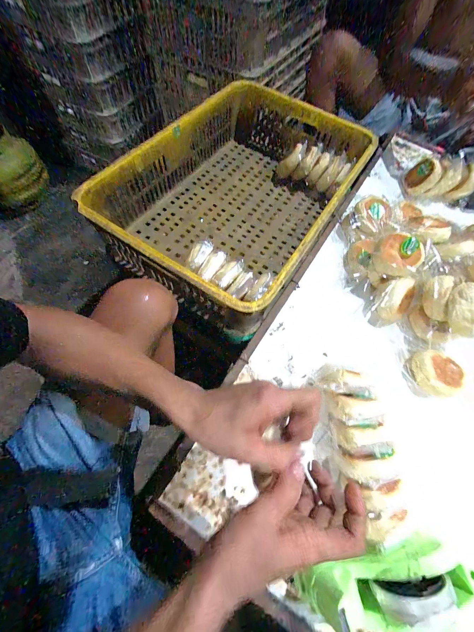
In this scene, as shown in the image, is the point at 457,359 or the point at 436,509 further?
the point at 457,359

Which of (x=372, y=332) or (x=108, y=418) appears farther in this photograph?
(x=372, y=332)

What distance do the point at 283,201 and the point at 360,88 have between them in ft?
1.718

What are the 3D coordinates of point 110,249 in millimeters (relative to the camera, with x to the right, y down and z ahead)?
(-264, -139, 510)

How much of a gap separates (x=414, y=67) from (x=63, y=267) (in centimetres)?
110.8

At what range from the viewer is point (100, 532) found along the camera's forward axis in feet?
1.088

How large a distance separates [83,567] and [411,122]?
132.1 cm

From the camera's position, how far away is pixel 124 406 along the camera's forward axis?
37.4 cm

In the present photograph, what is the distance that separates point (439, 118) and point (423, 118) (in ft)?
0.147

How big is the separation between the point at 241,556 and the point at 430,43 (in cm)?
119.8

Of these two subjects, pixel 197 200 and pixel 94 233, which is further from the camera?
pixel 197 200

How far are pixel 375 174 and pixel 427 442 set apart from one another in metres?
0.706

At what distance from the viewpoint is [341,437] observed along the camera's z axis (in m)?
0.377

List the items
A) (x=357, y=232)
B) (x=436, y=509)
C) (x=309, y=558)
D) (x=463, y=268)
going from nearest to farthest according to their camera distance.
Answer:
(x=309, y=558) → (x=436, y=509) → (x=463, y=268) → (x=357, y=232)

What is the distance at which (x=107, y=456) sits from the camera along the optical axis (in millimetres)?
361

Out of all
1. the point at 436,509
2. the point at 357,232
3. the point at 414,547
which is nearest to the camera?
the point at 414,547

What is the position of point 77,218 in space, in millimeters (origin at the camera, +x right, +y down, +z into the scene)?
(-296, -182, 454)

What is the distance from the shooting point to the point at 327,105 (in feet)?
2.795

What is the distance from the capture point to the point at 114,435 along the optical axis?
0.371 metres

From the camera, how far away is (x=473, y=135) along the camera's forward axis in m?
0.618

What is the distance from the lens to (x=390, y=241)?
1.575 ft

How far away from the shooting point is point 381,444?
0.358 meters

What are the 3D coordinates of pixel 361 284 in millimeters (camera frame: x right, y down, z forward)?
(268, -68, 529)
